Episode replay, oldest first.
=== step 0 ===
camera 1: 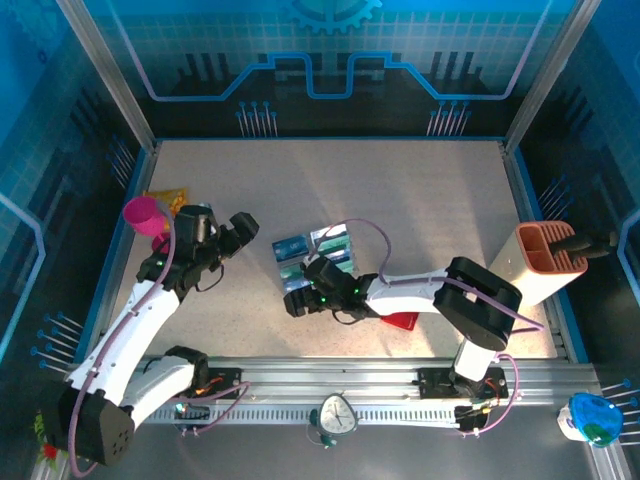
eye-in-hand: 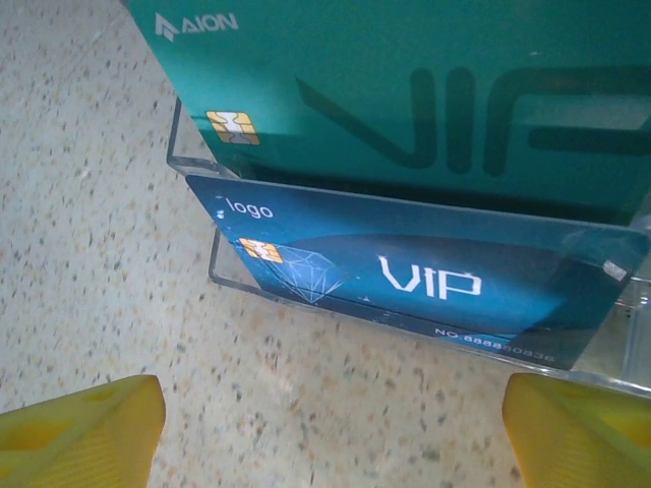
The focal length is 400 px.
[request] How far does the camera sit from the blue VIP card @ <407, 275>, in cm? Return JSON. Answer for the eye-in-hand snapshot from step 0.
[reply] {"answer_cm": 8.5}
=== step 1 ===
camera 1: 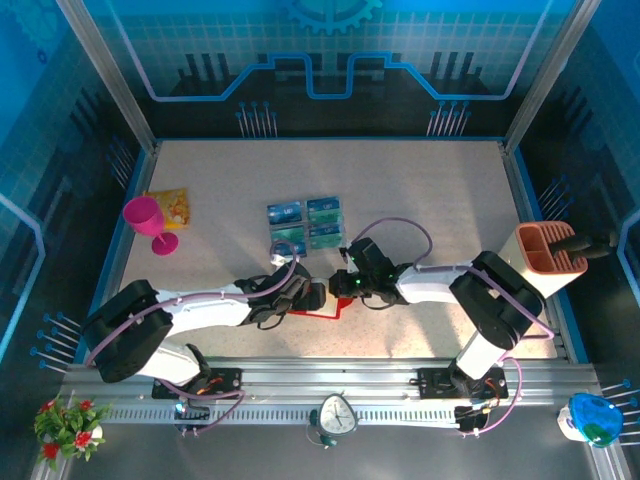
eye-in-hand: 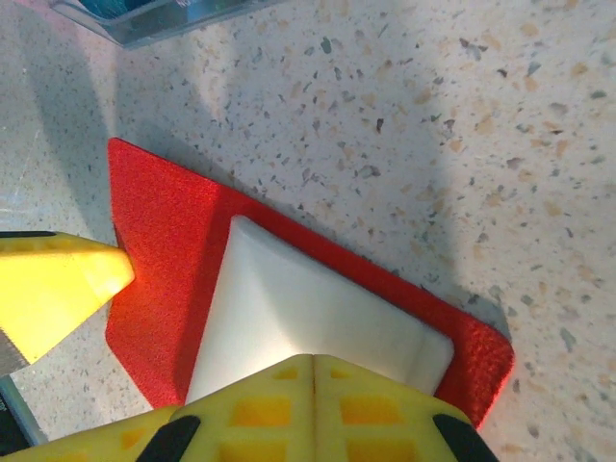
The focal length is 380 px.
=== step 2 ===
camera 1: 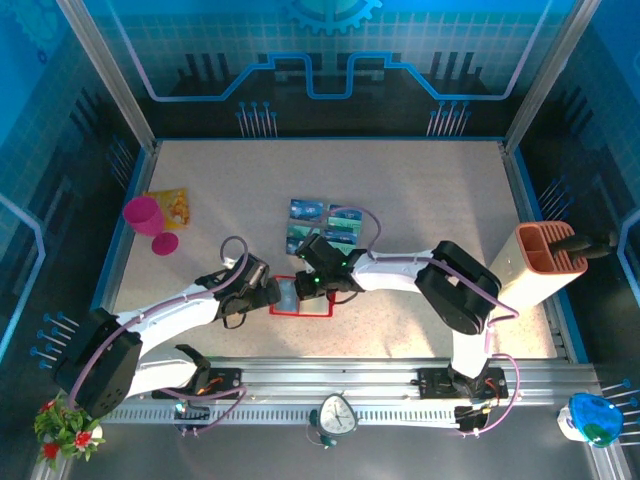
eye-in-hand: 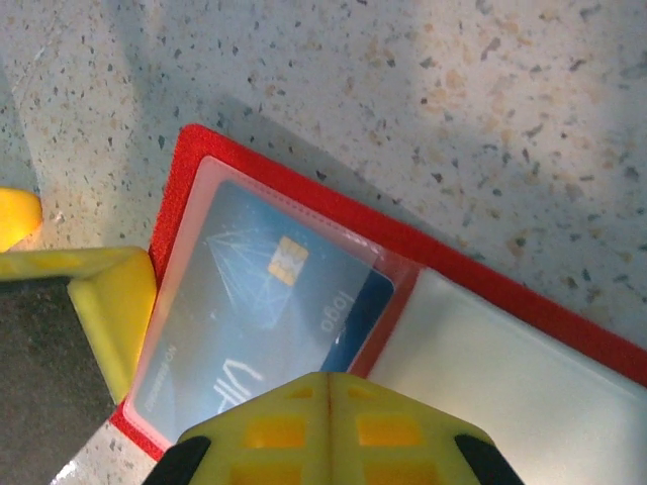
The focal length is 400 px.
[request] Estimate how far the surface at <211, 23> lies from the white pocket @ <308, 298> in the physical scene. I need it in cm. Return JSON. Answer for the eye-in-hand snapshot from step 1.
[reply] {"answer_cm": 10.5}
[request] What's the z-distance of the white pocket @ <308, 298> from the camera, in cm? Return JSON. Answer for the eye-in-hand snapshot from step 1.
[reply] {"answer_cm": 10.0}
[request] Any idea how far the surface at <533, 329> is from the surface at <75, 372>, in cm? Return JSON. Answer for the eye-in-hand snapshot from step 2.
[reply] {"answer_cm": 9.8}
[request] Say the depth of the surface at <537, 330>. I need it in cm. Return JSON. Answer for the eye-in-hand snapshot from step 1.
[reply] {"answer_cm": 7.6}
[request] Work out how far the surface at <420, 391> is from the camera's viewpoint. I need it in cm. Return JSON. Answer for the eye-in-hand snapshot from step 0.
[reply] {"answer_cm": 10.9}
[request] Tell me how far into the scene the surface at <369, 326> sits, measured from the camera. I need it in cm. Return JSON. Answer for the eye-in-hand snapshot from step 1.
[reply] {"answer_cm": 9.2}
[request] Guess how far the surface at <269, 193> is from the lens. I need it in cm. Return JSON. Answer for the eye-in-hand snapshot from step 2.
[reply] {"answer_cm": 10.7}
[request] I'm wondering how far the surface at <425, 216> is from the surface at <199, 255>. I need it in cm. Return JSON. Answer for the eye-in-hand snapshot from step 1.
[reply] {"answer_cm": 8.4}
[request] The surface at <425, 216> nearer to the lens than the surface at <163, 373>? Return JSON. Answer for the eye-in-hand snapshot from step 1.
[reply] {"answer": true}
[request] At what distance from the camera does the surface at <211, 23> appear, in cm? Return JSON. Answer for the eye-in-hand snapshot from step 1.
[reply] {"answer_cm": 13.4}
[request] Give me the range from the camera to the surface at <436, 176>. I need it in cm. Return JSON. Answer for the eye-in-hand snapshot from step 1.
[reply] {"answer_cm": 8.8}
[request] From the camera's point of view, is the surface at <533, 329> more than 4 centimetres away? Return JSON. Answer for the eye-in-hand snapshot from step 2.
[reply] {"answer": true}
